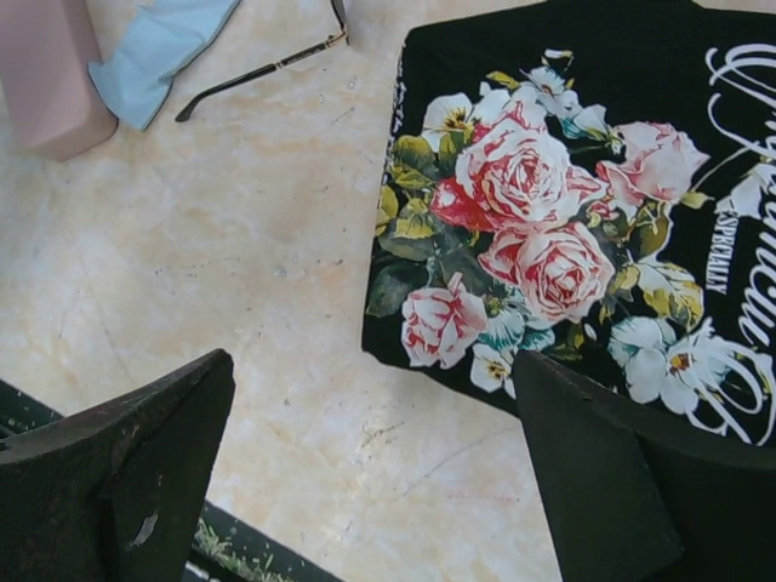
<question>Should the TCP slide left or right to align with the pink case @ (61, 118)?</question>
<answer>The answer is left.</answer>
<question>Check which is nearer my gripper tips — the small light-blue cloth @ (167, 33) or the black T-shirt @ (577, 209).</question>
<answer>The black T-shirt.</answer>
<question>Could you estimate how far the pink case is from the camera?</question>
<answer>13.6 inches, roughly.</answer>
